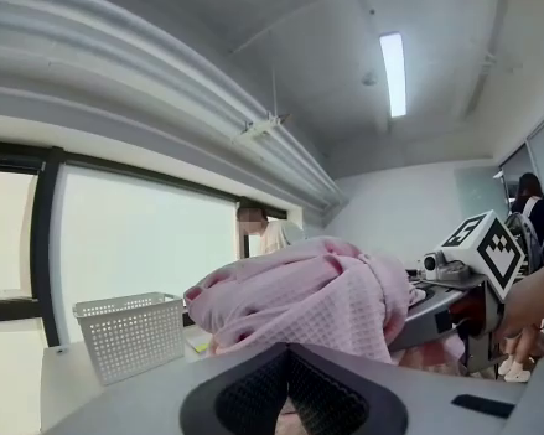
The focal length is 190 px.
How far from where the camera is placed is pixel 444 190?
2378mm

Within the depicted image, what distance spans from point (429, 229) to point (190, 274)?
3.344 metres

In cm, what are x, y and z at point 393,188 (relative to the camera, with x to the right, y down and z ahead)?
(206.0, -55.7, 287.9)

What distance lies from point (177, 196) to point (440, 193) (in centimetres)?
360.8

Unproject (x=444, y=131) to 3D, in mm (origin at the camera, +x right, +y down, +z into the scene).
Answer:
(2943, -1663, 2484)

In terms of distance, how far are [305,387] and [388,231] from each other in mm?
3339

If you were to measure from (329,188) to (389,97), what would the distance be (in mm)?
1410

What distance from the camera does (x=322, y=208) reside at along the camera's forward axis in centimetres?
350.2

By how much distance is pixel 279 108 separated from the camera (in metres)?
2.439

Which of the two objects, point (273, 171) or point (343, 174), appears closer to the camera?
point (273, 171)

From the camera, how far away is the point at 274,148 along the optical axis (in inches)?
63.80

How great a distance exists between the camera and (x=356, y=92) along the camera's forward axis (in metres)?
2.349

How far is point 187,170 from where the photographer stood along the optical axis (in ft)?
4.488

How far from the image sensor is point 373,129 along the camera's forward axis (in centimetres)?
308.0

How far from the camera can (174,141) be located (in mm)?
1183

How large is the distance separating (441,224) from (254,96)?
3183 millimetres

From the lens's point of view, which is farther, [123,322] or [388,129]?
[388,129]

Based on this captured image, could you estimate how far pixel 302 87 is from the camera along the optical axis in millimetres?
2350

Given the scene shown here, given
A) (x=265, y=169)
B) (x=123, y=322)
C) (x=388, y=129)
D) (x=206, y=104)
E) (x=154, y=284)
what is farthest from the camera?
(x=388, y=129)

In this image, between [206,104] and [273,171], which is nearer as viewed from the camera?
[206,104]

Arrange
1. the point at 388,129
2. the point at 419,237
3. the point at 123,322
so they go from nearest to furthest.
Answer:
the point at 123,322
the point at 419,237
the point at 388,129

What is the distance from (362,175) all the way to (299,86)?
73.24 inches

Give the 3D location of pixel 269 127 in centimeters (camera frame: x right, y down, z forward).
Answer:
(-2.2, -62.6, 126.8)
